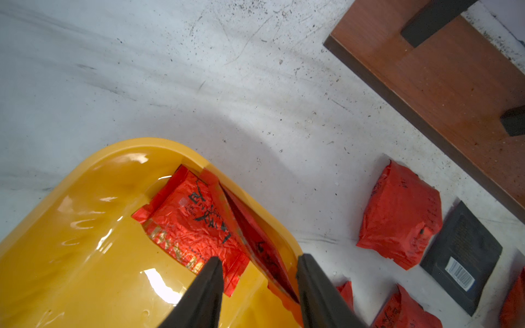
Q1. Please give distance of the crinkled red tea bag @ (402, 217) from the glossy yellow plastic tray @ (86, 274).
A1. 27.8 cm

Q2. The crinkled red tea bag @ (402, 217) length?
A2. 8.4 cm

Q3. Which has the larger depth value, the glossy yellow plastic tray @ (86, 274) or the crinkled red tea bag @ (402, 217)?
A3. the crinkled red tea bag

